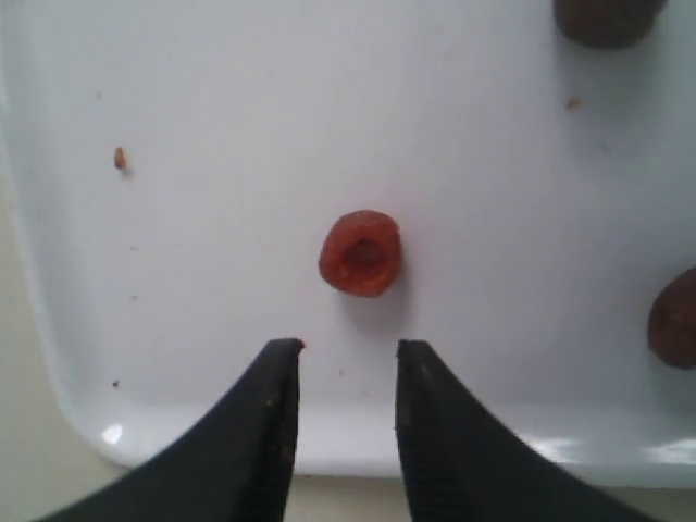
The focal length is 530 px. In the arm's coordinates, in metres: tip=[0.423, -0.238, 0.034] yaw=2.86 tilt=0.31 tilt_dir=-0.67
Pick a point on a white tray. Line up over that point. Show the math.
White tray: at (266, 119)
Where the gripper would land: (396, 303)
Error right in the picture ≈ -0.043 m
Error up in the picture ≈ 0.055 m
Picture right, in the arm's axes = (cos(yaw), sin(yaw)) = (cos(2.86), sin(2.86)) = (-0.961, 0.278)
Picture up, in the arm's axes = (-sin(yaw), cos(yaw)) = (-0.278, -0.961)
Move = error right × picture right + error up × picture up = -0.043 × (-0.961, 0.278) + 0.055 × (-0.278, -0.961) = (0.026, -0.065) m
New position = tip + move = (0.423, -0.238) + (0.026, -0.065) = (0.449, -0.303) m
Distance to move = √(0.026² + (-0.065)²) = 0.070 m
Already lined up (within 0.02 m)? 0.070 ≥ 0.02, so no
